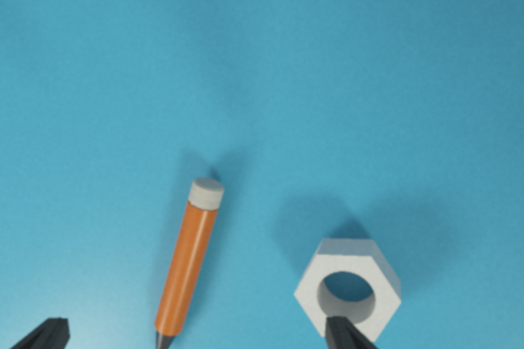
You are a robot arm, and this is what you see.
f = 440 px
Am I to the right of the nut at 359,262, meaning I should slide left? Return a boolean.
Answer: false
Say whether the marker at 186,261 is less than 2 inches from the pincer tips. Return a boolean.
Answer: false
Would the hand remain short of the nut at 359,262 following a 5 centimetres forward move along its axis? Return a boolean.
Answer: false
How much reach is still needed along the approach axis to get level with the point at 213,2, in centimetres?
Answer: 8.9 centimetres
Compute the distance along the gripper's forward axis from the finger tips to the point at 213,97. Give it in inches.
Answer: 3.4 inches
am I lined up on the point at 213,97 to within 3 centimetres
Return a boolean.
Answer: false
